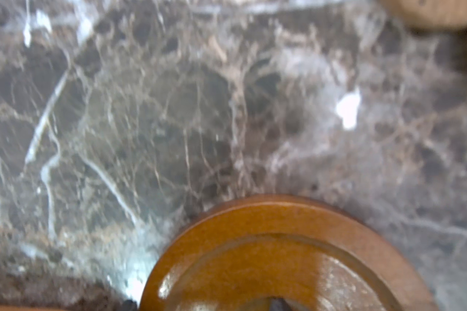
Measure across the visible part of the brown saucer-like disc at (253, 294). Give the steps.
True size: about 9.6 cm
Edges: (143, 294), (430, 294)
Size in the image = 430 - 143 = 287 px
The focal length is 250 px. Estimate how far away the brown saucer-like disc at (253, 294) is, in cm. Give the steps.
Depth = focal length * true size / size in the image = 250 * 9.6 / 287 = 8.4 cm
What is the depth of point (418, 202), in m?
0.086
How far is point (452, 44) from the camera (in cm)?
7.6
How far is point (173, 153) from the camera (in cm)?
9.8
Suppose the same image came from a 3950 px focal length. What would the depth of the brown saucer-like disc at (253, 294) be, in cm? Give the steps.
Depth = focal length * true size / size in the image = 3950 * 9.6 / 287 = 132.1 cm
